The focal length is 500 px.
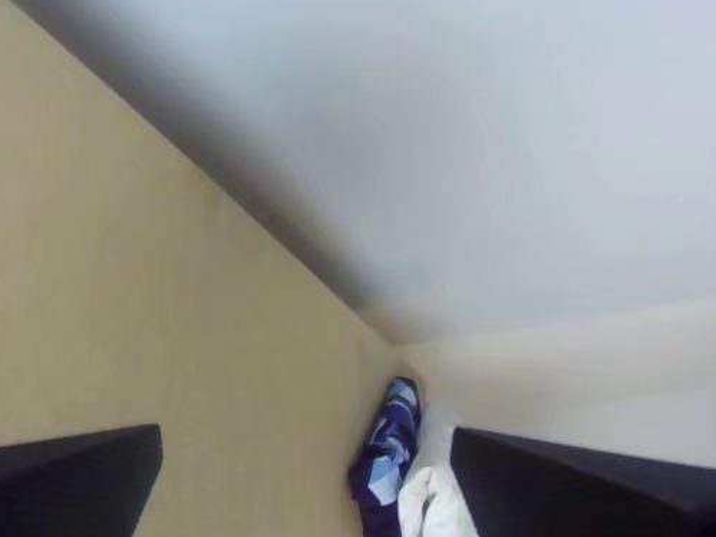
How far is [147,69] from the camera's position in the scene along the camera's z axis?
1.503ft

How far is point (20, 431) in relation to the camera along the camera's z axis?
0.181 m

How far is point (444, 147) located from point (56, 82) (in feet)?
1.432

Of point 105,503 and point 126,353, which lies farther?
point 126,353

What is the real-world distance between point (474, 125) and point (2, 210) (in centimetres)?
47.8

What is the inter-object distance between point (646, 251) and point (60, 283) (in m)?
0.857

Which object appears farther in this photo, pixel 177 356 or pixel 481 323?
pixel 481 323

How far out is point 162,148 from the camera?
1.055 ft

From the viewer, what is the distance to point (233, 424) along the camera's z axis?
337 mm

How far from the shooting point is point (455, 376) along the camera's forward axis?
3.942 ft

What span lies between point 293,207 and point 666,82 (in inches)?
20.10

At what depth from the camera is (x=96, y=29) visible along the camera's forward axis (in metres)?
0.403

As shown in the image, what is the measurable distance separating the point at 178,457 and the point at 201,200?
185mm

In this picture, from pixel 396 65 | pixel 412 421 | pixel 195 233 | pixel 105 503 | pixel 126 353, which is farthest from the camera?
pixel 412 421

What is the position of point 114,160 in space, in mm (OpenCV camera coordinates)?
(-148, -70, 275)

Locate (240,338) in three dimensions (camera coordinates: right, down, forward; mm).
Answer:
(-89, 53, 368)

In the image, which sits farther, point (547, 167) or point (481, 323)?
point (481, 323)

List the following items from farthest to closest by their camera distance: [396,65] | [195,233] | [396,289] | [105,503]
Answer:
[396,289] > [396,65] > [195,233] > [105,503]

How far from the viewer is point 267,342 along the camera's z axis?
0.403 metres

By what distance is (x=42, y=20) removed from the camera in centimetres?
37.9

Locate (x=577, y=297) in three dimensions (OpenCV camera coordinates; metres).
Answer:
(0.440, 0.051, 0.923)

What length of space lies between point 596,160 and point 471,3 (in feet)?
0.944

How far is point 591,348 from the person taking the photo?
116.6cm
